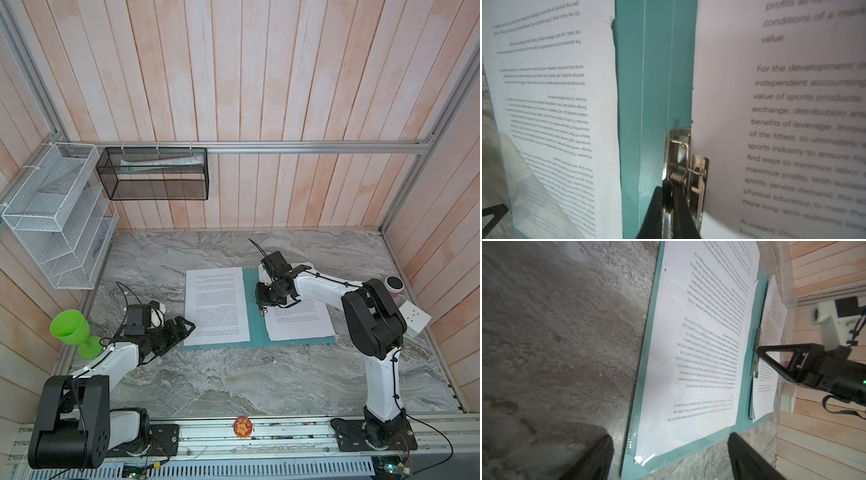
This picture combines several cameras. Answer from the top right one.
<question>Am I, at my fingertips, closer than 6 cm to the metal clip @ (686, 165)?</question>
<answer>Yes.</answer>
